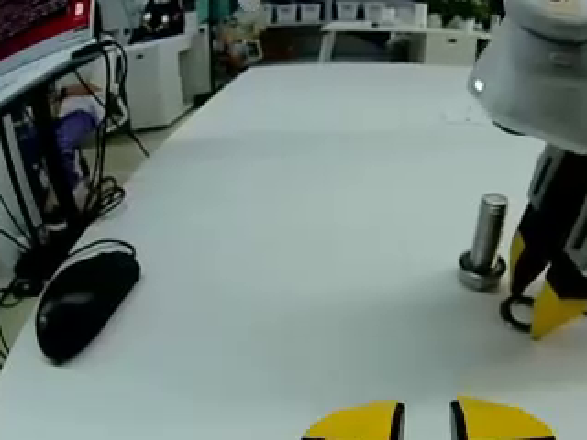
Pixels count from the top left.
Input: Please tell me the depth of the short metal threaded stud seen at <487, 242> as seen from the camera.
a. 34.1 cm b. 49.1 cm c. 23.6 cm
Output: c
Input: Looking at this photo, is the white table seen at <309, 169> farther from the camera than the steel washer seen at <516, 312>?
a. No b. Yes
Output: b
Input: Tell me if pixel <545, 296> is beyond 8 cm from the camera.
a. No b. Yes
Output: b
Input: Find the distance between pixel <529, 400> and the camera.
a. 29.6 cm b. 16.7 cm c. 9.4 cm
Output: b
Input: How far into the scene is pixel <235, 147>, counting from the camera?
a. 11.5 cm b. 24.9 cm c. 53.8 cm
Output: c
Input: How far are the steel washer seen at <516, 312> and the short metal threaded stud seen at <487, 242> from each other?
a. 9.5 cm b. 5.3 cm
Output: b
